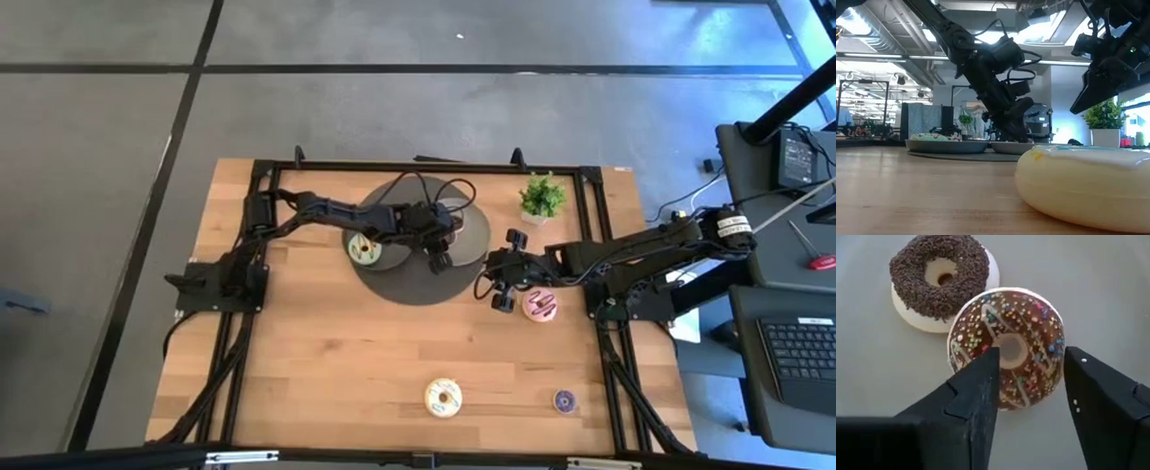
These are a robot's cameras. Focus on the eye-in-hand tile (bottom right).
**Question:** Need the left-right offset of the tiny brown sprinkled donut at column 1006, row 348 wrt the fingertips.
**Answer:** About 1.0cm left, I think.

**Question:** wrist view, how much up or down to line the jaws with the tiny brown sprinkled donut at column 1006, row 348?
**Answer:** Offset is 0.3cm up.

